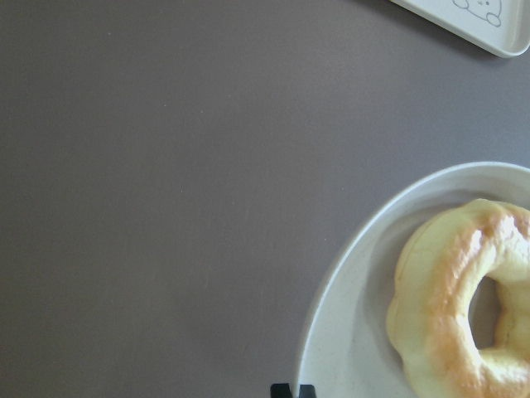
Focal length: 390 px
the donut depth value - 171 millimeters
